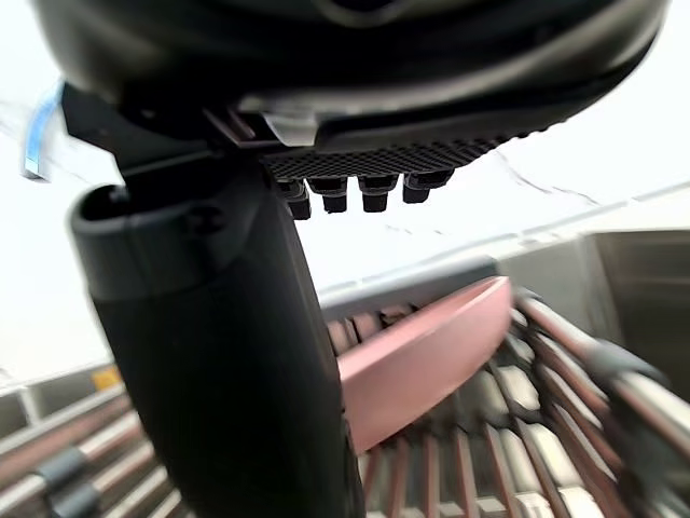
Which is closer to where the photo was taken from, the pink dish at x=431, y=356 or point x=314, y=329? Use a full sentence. Between the pink dish at x=431, y=356 and point x=314, y=329, the one closer to the camera is point x=314, y=329.
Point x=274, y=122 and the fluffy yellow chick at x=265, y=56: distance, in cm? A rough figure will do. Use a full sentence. I can't answer that: there isn't a fluffy yellow chick in the photo.
